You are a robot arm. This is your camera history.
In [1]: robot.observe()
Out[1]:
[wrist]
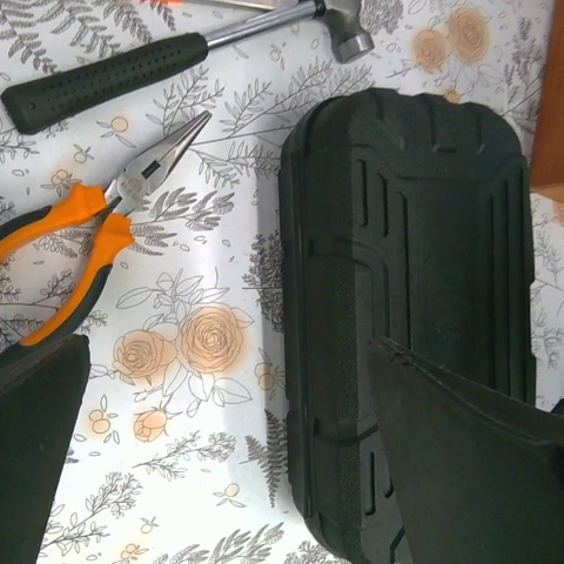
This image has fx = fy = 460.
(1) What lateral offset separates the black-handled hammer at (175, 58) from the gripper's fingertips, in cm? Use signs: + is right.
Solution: -2.7
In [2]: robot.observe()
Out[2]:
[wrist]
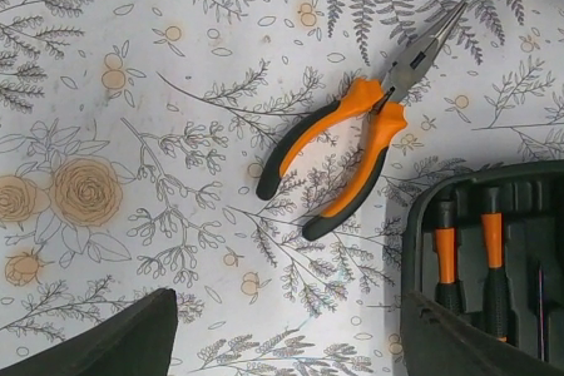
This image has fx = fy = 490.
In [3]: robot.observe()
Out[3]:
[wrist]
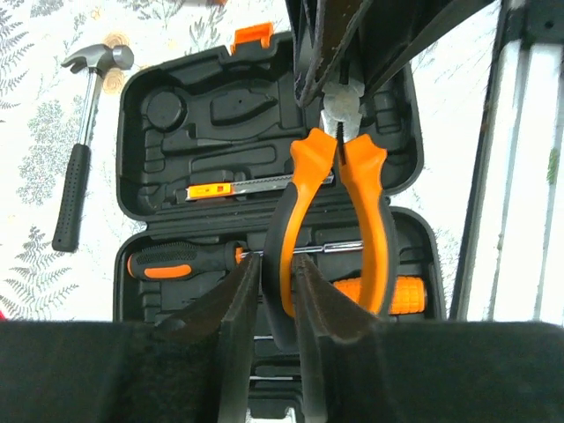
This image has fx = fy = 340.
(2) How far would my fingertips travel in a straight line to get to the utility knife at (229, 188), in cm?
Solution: 13.9
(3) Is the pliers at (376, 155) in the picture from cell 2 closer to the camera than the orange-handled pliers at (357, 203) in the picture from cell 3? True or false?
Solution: False.
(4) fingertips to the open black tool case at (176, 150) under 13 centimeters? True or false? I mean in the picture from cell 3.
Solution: False.
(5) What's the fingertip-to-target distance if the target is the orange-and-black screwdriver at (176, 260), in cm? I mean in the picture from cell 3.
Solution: 14.8
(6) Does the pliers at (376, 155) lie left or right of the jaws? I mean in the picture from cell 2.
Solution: right
